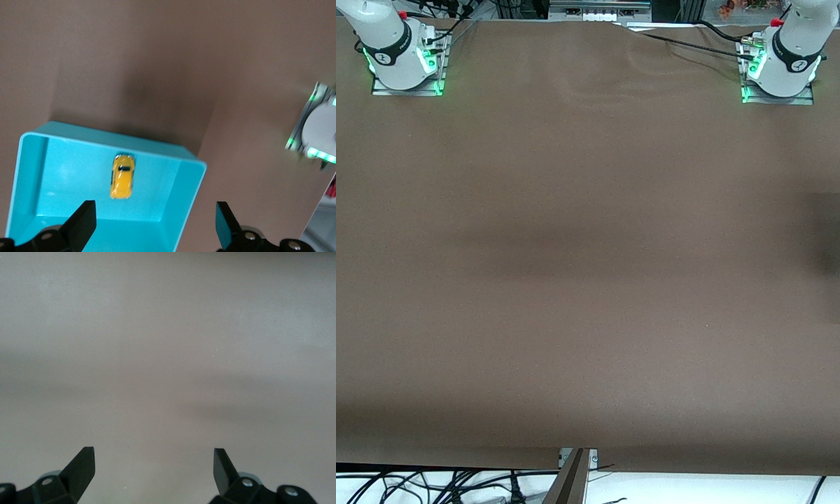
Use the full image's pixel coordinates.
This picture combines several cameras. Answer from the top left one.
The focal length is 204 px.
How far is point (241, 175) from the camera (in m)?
0.569
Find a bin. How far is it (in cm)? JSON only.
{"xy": [187, 178], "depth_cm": 45.6}
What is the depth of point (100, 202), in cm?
47.2
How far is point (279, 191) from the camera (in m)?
0.635
